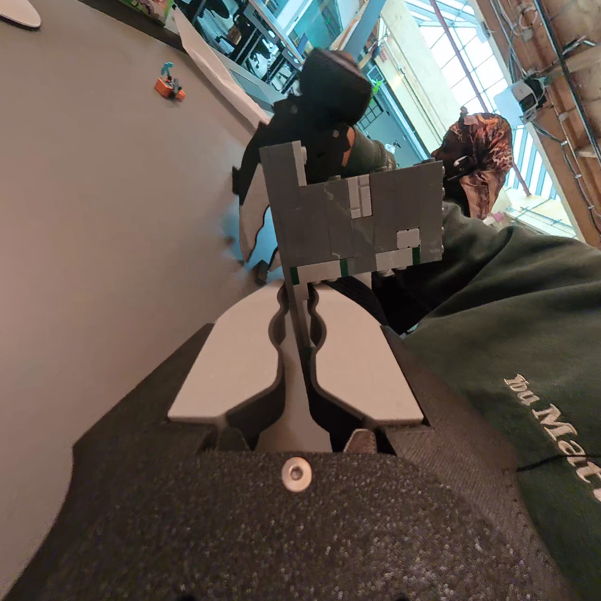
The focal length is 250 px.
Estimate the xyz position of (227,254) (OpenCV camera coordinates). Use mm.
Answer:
(-73, -45, 251)

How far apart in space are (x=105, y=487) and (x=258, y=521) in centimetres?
3.2

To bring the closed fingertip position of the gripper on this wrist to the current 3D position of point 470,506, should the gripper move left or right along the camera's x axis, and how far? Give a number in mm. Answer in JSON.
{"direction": "right", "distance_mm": 32}

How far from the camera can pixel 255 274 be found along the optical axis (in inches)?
10.72

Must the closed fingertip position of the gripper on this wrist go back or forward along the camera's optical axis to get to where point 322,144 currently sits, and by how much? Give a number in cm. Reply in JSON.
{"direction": "forward", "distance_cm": 8.3}

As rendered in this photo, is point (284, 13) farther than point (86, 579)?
Yes

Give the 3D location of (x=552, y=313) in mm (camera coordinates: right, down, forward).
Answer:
(262, 13, 262)

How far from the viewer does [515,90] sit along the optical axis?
130.50 inches

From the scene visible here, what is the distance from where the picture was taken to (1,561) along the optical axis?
0.08 m

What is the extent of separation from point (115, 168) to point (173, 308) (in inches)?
5.03

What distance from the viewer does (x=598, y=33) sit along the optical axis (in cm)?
289.0

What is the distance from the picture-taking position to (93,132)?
203 mm

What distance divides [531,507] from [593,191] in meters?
6.11

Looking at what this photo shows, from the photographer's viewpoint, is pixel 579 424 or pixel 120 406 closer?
pixel 120 406

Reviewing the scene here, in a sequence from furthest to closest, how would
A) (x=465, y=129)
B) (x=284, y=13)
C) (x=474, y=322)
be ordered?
(x=284, y=13) → (x=465, y=129) → (x=474, y=322)

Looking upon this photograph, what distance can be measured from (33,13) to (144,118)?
0.10 meters

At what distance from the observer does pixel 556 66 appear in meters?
3.38

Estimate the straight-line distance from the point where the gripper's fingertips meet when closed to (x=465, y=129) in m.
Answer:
1.35

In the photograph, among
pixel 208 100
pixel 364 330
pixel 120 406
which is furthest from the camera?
pixel 208 100

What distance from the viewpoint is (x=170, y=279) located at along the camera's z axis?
187mm

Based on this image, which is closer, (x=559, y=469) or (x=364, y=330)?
(x=364, y=330)

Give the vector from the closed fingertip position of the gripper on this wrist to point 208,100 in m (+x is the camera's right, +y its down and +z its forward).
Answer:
(-0.151, -0.324, 0.276)

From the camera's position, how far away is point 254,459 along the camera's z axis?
52mm

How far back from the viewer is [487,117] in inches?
40.98

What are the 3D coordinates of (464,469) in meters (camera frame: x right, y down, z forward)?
(0.035, 0.036, 0.054)

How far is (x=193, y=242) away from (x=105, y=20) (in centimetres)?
32.5

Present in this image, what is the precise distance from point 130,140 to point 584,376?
1.442 feet
